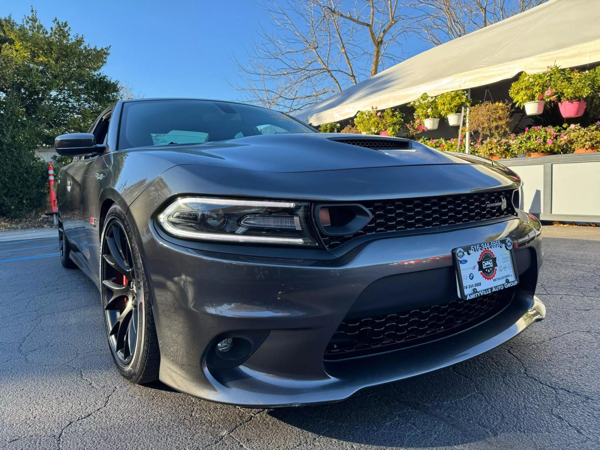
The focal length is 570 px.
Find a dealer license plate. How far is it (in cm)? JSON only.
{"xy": [484, 268], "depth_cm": 273.3}
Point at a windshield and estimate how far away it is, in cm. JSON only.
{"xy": [198, 121], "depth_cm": 402.0}
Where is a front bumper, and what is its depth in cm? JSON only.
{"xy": [314, 313], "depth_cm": 236.5}
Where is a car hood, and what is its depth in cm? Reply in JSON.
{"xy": [312, 152], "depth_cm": 293.6}
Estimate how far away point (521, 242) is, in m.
2.98
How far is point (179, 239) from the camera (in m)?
2.49
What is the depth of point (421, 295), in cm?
256.1
